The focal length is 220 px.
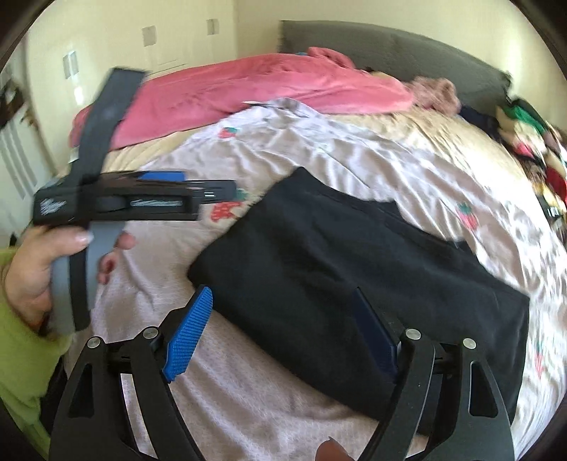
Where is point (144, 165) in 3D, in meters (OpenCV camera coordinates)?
(-0.331, -0.161, 0.428)

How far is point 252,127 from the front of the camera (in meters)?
0.545

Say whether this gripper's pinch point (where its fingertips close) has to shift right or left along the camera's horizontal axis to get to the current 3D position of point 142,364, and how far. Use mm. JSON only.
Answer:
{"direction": "left", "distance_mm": 48}

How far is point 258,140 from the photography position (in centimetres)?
45.2

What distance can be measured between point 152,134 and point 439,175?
32.72 inches

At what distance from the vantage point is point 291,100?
59.4 centimetres

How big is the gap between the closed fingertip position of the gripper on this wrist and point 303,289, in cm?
6.2

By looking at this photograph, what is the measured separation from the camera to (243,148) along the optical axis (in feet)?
1.382

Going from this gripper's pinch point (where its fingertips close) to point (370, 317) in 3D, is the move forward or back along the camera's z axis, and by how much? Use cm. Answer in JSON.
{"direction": "back", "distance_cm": 4.4}

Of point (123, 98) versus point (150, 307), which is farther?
point (150, 307)

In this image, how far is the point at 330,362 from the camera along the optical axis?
0.155 m

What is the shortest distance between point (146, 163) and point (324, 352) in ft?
1.779

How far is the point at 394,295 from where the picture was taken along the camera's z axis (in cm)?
18.7

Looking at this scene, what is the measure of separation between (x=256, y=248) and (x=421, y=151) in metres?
0.462

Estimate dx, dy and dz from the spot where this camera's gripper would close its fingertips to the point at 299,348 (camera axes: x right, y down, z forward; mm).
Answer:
(14, 62, 37)

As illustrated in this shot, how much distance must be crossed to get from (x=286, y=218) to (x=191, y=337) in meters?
0.178

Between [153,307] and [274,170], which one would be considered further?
[274,170]

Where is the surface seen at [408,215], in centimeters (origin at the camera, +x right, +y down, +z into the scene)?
(18.9, -2.5, 28.4)

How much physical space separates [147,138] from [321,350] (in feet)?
2.566

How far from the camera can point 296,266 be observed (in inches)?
7.93

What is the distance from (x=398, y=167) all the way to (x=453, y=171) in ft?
0.591

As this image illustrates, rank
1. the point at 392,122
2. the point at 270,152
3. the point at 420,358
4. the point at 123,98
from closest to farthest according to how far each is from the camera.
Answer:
the point at 420,358, the point at 123,98, the point at 270,152, the point at 392,122

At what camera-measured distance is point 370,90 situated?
68.2 cm

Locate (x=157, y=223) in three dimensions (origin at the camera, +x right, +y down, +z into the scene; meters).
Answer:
(-0.186, -0.013, 0.288)

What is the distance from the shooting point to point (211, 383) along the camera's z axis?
141 millimetres

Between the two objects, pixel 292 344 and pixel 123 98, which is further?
pixel 292 344

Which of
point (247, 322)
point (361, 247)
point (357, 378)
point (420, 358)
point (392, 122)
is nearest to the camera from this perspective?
point (420, 358)
